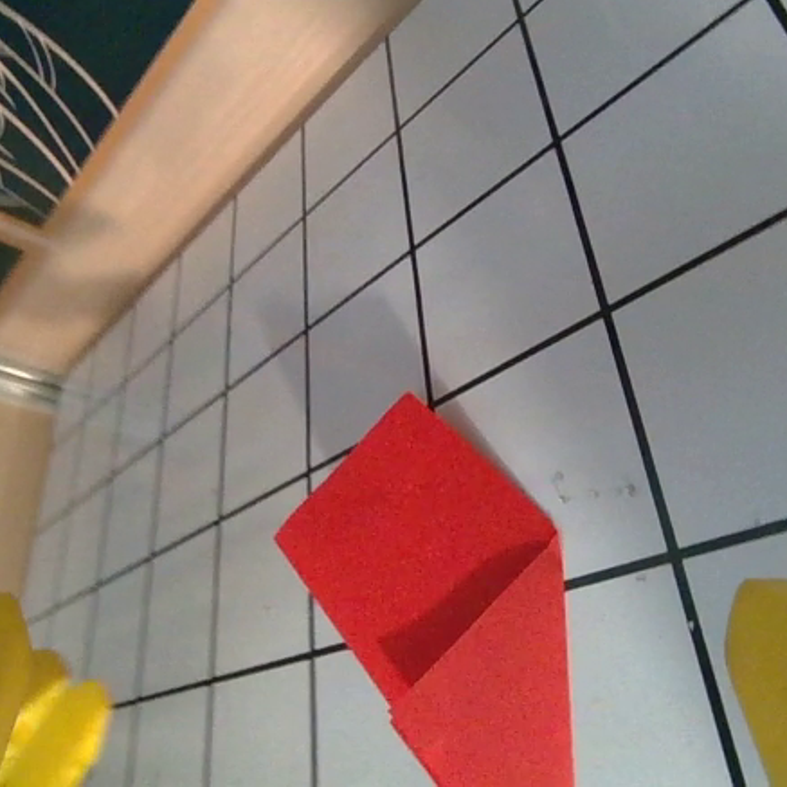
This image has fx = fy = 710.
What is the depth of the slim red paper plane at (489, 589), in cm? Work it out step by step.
Actual size ≈ 9.5 cm
Edges: (366, 669), (559, 546)
Size in pixels = √((559 - 366)² + (669 - 546)²) = 229 px
Depth = focal length × actual size / size in pixels = 710 × 9.5 / 229 = 29.5 cm
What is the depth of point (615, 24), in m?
0.34
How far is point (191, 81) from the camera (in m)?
0.57
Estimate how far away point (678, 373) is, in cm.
25.6
